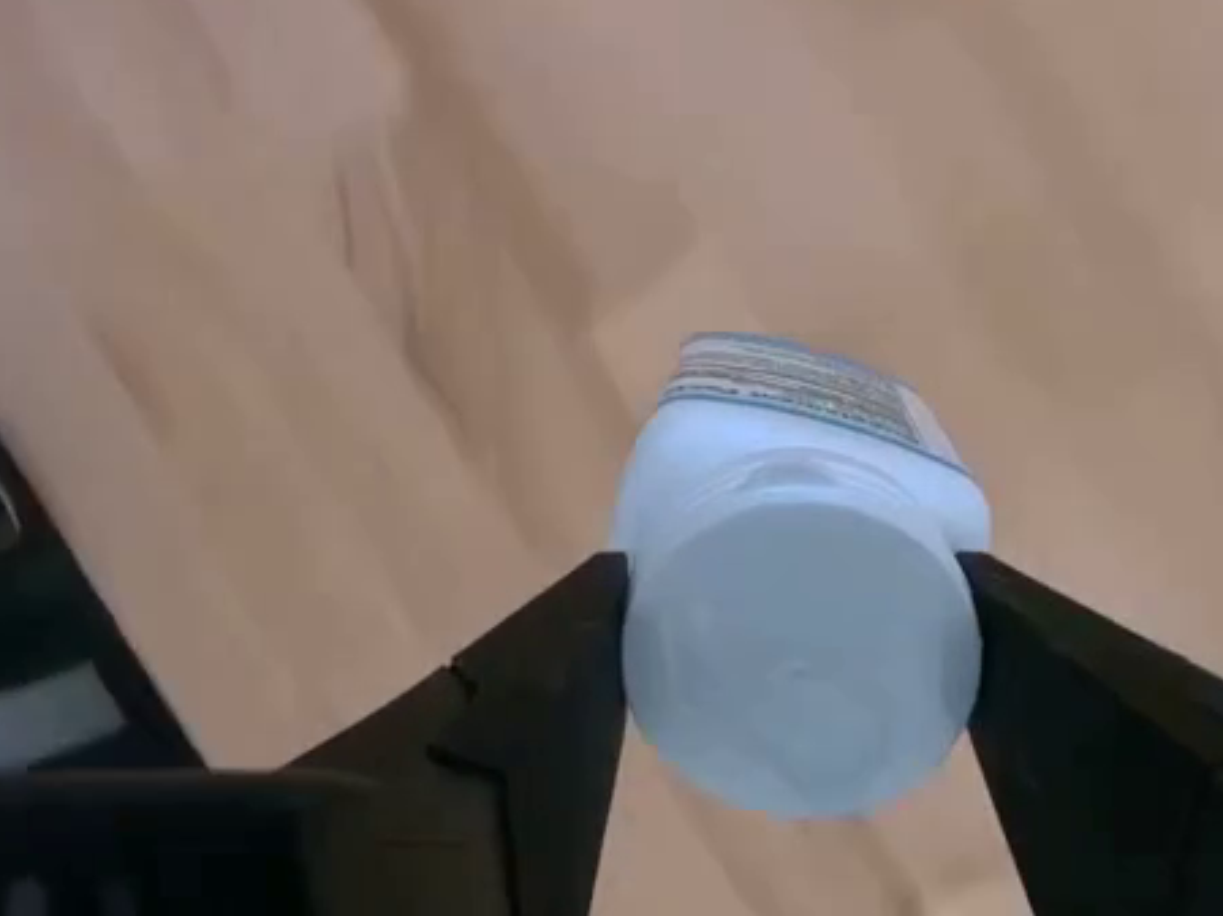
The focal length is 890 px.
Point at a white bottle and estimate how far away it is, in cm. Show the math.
Position in the image: (805, 509)
Endpoints: (632, 566), (968, 590)
Apparent span = √((968 − 632)² + (590 − 566)²) = 337 px
Actual span ≈ 3.5 cm
Distance = focal length × actual span ÷ apparent span = 890 × 3.5 ÷ 337 = 9.2 cm
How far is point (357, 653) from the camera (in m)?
0.278
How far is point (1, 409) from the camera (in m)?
0.295
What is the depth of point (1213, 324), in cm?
20.6
